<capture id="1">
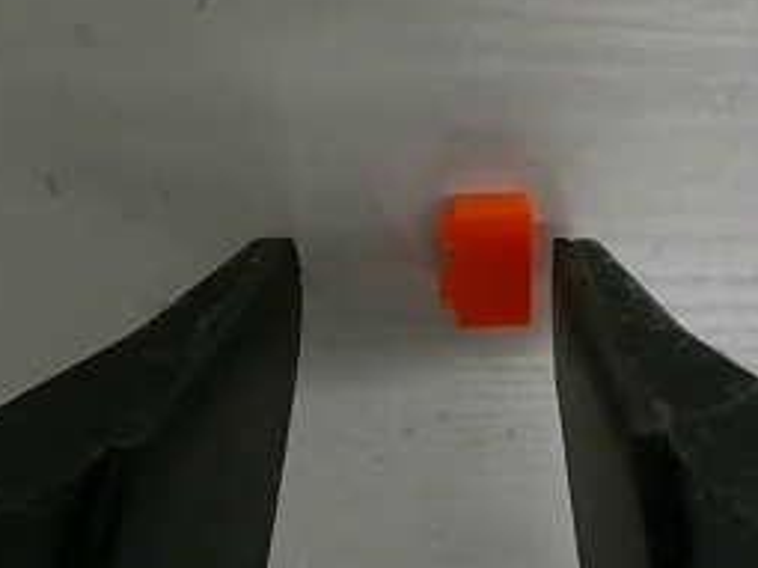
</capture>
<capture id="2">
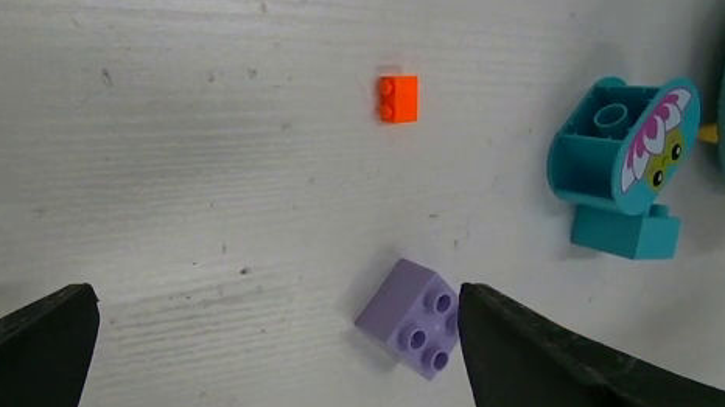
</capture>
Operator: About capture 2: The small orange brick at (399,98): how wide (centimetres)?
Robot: 1.4 centimetres
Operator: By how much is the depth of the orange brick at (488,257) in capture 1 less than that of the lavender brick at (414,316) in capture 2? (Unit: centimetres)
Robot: 7.0 centimetres
